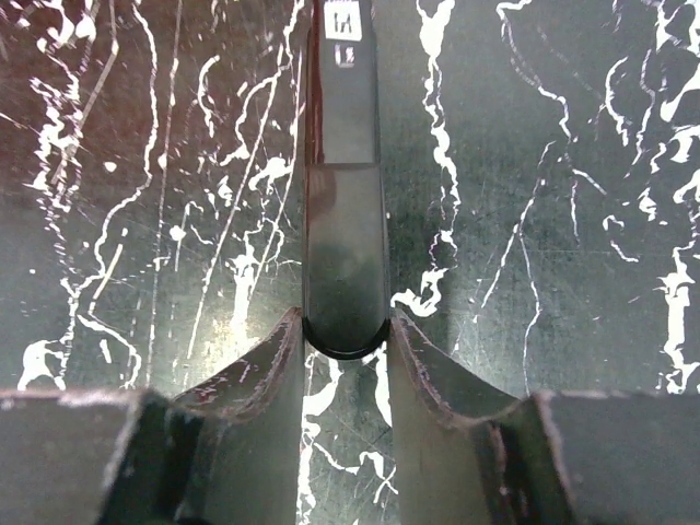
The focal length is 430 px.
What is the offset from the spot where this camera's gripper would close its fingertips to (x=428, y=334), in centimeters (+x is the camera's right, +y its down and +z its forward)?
(3.4, 1.0, 4.0)

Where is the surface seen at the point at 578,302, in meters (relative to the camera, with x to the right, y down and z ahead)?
(0.098, 0.015, 0.186)

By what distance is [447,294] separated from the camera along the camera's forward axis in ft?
0.62

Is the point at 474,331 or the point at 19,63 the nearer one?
the point at 474,331

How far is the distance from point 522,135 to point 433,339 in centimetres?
10.1

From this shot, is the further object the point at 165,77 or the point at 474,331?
the point at 165,77

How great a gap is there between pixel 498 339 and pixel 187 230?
0.495 ft

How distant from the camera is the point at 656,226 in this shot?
18.6 cm

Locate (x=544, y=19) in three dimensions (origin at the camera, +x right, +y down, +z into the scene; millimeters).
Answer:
(88, -115, 197)

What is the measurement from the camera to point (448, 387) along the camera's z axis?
81 mm

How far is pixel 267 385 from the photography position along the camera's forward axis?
0.274 feet

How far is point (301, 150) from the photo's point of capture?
20.0 centimetres

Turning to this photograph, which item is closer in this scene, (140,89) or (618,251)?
(618,251)

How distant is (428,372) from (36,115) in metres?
0.24

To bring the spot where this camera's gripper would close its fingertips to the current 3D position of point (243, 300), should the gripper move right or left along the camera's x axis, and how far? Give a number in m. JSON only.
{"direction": "left", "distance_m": 0.049}

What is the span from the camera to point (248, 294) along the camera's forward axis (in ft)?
0.65

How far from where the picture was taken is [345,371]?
0.19 m

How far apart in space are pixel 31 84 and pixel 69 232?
0.08 meters

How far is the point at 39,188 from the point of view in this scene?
0.21 meters

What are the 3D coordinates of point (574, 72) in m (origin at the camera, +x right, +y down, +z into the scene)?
(0.101, -0.089, 0.194)

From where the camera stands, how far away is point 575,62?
7.63 inches

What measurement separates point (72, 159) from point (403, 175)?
163 mm

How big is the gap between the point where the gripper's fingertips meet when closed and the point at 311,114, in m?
0.07

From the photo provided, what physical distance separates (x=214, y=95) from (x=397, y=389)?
0.594ft

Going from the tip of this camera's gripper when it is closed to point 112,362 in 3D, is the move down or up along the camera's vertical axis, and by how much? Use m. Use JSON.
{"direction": "down", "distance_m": 0.026}
